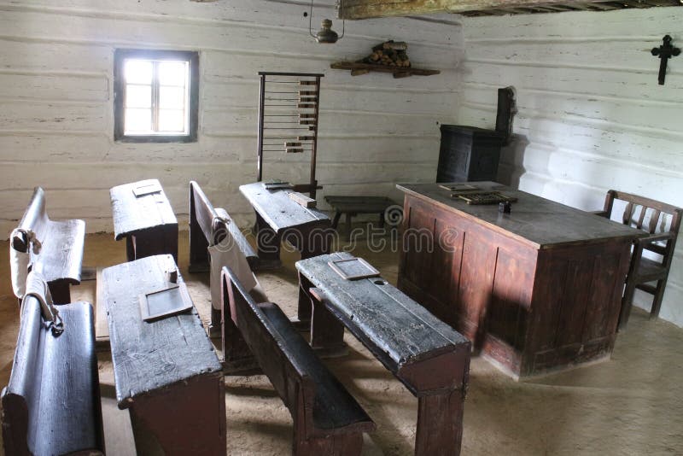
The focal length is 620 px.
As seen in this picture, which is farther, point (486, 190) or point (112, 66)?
point (112, 66)

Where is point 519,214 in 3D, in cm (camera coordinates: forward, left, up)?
(474, -136, 10)

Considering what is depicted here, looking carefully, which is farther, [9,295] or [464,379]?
[9,295]

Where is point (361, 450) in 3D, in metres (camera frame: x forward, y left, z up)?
(3.24, -0.10, -1.16)

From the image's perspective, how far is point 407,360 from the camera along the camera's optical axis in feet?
10.1

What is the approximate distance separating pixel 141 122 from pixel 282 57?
69.1 inches

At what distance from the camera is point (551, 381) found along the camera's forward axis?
4.36 m

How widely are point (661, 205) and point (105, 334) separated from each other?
466 centimetres

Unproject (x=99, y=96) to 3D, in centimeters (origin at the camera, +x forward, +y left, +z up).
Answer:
(656, 256, 138)

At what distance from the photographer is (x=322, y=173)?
7.78 meters

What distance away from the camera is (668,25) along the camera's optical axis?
541cm

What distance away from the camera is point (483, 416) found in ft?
12.8

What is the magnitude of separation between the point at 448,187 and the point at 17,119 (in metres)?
4.41

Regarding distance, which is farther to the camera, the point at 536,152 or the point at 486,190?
the point at 536,152

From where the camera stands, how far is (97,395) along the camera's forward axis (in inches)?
114

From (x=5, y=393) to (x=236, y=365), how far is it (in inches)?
80.8

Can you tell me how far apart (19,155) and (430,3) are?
4415mm

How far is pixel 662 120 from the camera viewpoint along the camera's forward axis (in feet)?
18.2

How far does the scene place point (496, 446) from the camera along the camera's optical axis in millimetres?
3615

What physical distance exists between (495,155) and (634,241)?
293cm

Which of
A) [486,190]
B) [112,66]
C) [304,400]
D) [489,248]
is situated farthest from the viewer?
[112,66]

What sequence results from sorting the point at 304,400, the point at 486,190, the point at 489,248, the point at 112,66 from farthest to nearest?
1. the point at 112,66
2. the point at 486,190
3. the point at 489,248
4. the point at 304,400

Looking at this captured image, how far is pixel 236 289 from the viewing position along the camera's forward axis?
351cm
